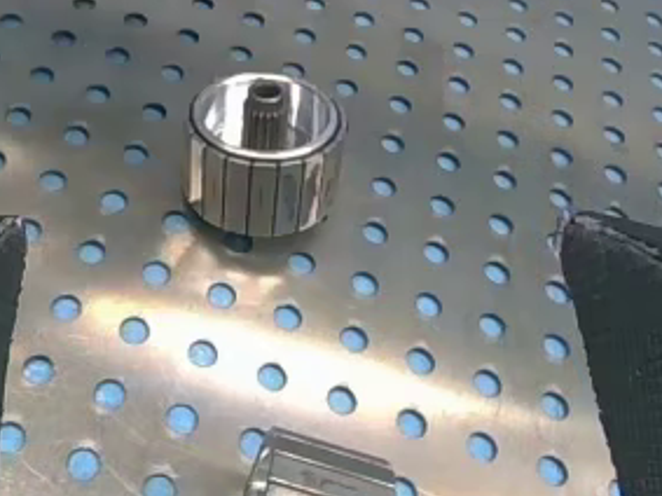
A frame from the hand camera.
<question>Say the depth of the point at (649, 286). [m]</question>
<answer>0.093</answer>
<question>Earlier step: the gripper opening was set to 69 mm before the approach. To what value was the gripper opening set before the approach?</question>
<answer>69 mm</answer>
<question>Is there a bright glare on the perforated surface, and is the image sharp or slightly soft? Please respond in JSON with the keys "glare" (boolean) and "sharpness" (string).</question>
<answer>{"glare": true, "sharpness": "slightly soft"}</answer>
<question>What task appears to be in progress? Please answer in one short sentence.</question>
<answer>The gripper appears to be approaching a shiny cylindrical part in order to pick it up.</answer>
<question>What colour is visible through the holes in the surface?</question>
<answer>Light blue</answer>
